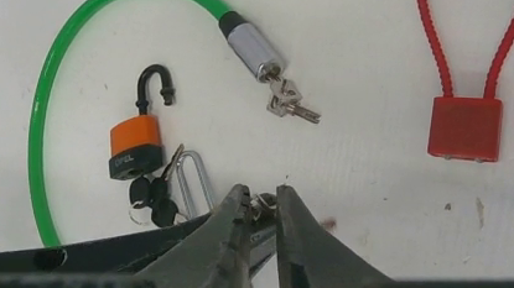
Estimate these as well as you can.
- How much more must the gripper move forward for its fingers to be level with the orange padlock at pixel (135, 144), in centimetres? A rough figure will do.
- 15 cm.
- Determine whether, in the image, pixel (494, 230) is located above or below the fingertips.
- Below.
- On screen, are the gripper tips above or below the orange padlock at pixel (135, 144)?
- Below.
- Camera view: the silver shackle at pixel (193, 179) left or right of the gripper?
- Left.
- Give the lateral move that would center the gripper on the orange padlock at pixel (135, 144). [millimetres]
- 100 mm left.
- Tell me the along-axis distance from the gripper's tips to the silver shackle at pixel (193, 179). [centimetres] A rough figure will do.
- 12 cm.
